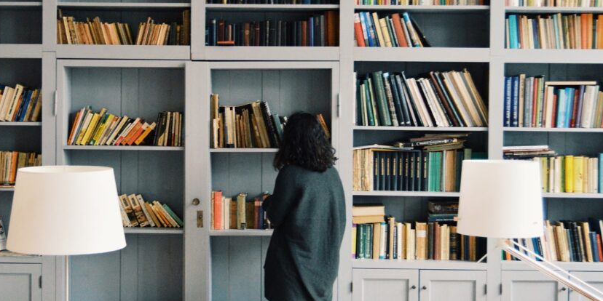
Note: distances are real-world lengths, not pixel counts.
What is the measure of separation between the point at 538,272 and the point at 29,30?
139 inches

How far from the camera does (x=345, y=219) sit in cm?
331

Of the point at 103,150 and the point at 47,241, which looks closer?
the point at 47,241

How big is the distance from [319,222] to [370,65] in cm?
144

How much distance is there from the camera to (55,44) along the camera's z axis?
3.74 m

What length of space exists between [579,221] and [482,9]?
1512mm

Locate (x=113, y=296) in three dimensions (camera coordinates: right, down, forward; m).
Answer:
(-1.23, 0.96, 4.12)

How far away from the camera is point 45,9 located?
3.73 metres

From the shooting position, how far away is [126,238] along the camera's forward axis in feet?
13.8

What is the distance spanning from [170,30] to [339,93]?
1121mm

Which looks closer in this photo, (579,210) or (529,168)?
(529,168)

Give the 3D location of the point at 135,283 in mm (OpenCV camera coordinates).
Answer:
(-1088, 878, 4126)

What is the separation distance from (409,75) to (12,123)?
8.31 ft

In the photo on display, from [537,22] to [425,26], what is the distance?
660 mm

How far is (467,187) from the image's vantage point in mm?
2384

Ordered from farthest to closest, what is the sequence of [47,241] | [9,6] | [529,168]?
1. [9,6]
2. [529,168]
3. [47,241]

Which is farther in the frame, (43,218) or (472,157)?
(472,157)

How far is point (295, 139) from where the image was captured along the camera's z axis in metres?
3.20

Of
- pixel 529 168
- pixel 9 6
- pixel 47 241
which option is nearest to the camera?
pixel 47 241

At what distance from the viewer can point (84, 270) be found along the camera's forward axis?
410 centimetres

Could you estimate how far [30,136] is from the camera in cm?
405

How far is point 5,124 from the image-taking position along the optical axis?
147 inches

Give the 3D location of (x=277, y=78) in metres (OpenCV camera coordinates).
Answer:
(-0.16, -0.47, 4.20)
